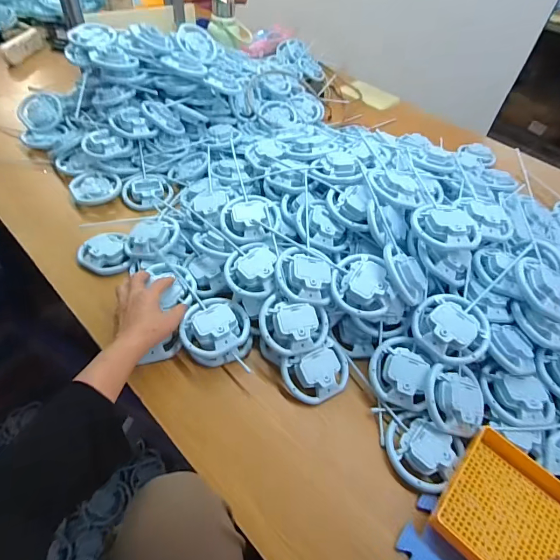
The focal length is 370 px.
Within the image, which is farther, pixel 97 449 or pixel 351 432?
pixel 351 432

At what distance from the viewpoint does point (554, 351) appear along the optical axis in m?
0.562

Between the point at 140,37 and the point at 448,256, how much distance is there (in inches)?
32.90

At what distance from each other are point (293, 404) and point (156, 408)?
195 mm

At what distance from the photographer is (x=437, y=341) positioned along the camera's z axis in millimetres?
525

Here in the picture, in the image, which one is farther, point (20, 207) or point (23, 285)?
point (23, 285)

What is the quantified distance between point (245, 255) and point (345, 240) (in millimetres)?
187

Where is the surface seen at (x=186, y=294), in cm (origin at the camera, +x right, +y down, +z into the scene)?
(-15.6, 2.5, 61.3)

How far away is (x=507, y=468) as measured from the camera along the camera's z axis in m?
0.495

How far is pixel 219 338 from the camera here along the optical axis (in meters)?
0.536

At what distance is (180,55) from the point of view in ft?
2.797

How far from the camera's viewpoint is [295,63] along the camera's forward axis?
1.329m

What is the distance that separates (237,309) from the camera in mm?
594

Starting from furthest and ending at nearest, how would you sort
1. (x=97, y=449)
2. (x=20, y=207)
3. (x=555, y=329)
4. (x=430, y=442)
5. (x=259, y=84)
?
(x=259, y=84) → (x=20, y=207) → (x=555, y=329) → (x=430, y=442) → (x=97, y=449)

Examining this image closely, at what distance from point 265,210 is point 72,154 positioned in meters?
0.539

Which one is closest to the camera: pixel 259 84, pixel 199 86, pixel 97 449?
pixel 97 449

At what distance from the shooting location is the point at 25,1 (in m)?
1.398

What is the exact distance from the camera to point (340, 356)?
0.572 m

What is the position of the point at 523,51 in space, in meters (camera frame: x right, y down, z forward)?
(1.246, -1.172, 1.882)

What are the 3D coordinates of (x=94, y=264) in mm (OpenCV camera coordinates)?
(-332, -27, 657)

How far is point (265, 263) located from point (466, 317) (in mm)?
306

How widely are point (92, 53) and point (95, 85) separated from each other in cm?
6.3

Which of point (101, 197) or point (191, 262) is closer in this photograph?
point (191, 262)
